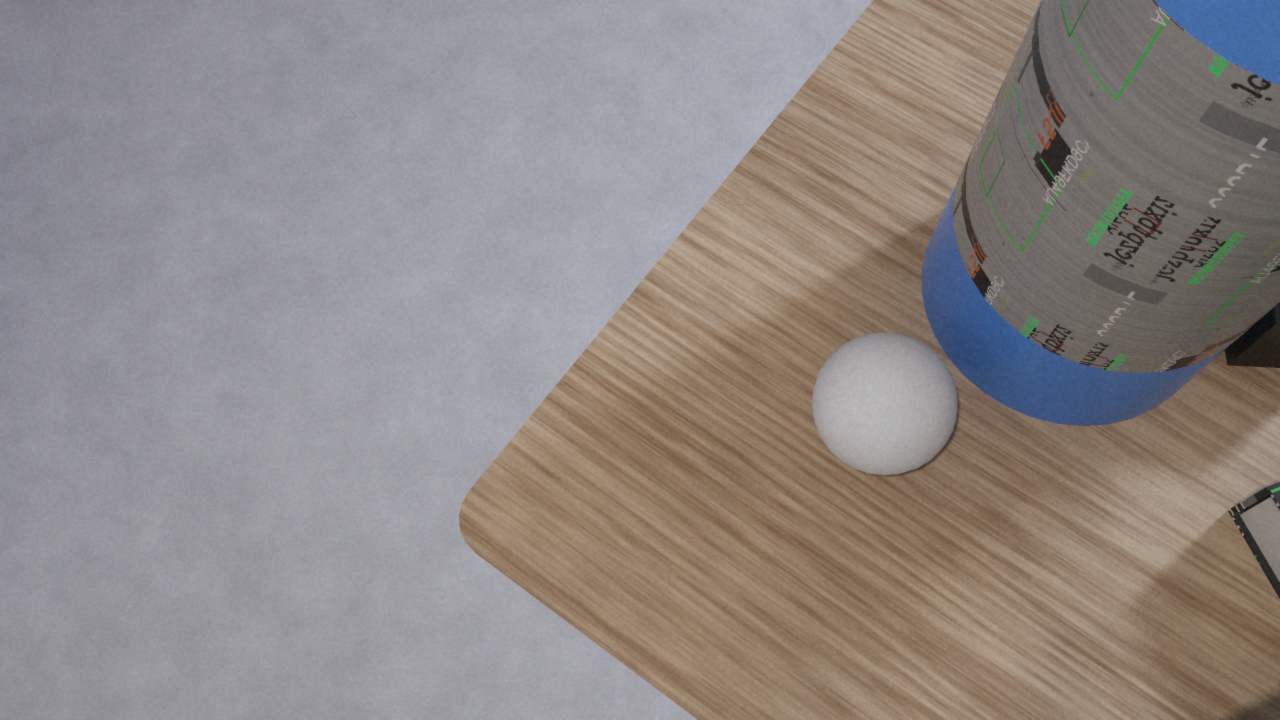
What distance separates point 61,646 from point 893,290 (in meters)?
1.11

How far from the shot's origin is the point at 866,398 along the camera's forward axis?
0.30 meters

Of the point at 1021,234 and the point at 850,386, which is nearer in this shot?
the point at 1021,234

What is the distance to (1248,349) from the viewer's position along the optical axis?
33.6 centimetres

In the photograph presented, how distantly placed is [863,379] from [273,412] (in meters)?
1.08

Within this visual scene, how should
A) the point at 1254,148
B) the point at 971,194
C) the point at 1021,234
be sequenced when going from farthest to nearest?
1. the point at 971,194
2. the point at 1021,234
3. the point at 1254,148

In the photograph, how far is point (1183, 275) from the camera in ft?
0.84

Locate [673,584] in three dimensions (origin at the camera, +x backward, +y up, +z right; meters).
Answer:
(-0.320, -0.063, 0.009)

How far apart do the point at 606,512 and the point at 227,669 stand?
0.97m

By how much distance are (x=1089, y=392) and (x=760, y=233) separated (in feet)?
0.36

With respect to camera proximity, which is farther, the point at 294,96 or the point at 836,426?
the point at 294,96

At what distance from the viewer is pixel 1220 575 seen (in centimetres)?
32.1

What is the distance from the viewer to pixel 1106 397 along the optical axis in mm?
319

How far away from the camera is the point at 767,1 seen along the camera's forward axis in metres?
1.52

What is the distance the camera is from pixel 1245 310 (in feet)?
0.89

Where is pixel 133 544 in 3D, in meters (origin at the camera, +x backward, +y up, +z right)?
(-1.219, -0.196, -0.539)

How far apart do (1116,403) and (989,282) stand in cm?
5.6

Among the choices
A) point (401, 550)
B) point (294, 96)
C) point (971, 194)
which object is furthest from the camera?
point (294, 96)

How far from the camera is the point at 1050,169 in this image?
0.26 m

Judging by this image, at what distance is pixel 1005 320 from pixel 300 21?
1381 millimetres

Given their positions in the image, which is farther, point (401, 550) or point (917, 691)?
point (401, 550)

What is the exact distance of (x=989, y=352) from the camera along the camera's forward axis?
1.068 feet

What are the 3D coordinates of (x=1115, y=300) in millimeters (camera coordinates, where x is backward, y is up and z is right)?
(-273, 14, 113)
